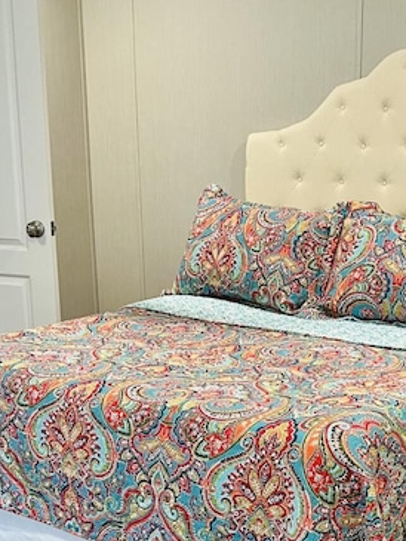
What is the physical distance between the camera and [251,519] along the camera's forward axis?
7.60 ft

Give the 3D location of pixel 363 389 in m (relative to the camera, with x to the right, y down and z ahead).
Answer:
(0.45, 0.33, 2.63)

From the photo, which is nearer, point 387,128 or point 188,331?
point 188,331

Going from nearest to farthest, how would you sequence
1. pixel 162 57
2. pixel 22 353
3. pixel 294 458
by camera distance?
pixel 294 458, pixel 22 353, pixel 162 57

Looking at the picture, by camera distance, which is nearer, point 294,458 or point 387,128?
point 294,458

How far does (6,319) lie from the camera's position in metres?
4.17

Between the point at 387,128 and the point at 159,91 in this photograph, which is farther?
the point at 159,91

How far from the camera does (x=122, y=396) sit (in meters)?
2.62

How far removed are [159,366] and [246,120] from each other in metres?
1.99

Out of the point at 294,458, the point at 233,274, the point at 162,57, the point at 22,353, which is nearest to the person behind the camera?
the point at 294,458

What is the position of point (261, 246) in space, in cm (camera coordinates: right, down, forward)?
(23, -9, 379)

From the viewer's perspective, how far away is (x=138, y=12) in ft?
16.0

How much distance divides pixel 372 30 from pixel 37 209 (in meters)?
1.60

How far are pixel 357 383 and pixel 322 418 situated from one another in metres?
0.38

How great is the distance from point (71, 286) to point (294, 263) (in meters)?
1.72

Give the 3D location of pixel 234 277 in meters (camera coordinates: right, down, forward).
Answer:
(0.13, 0.03, 3.81)

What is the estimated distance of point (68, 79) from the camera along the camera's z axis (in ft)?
16.5

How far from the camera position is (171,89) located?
4814 mm

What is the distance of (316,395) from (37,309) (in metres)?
1.81

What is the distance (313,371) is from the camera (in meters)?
2.88

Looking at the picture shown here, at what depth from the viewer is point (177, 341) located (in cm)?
327

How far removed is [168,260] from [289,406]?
8.38 ft

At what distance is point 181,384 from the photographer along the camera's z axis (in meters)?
2.69
